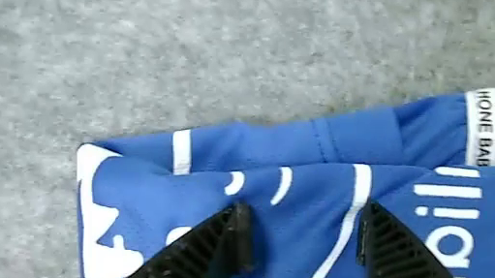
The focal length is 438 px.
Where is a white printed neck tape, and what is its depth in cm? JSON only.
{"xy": [485, 124], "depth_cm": 13.3}
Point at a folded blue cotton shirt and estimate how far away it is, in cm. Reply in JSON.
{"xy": [432, 235], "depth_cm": 12.8}
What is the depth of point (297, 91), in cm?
14.3
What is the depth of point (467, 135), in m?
0.134
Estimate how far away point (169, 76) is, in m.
0.140
